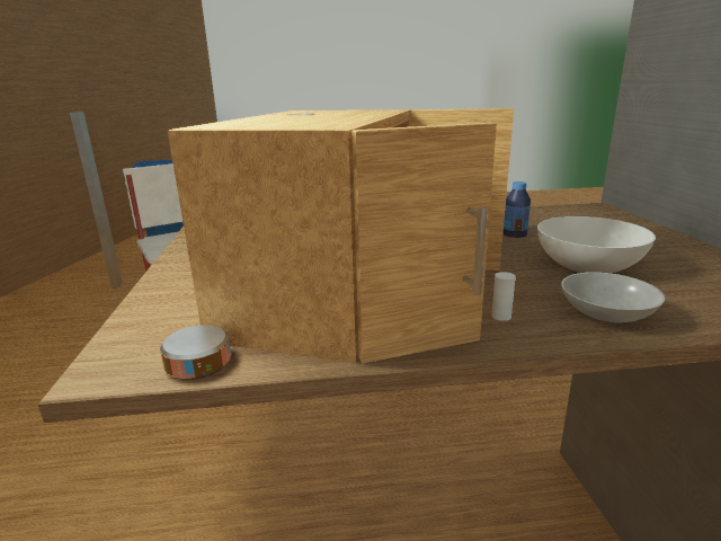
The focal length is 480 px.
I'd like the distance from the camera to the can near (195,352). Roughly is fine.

23 in.

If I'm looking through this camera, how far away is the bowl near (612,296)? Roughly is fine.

30 in.

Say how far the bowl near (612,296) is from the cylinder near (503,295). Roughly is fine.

8 in.

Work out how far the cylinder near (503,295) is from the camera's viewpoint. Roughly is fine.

28 in.

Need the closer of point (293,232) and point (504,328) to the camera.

Point (293,232).

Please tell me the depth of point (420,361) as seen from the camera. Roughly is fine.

24 in.

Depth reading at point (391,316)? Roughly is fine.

24 in.

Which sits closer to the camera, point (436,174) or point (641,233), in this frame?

Point (436,174).

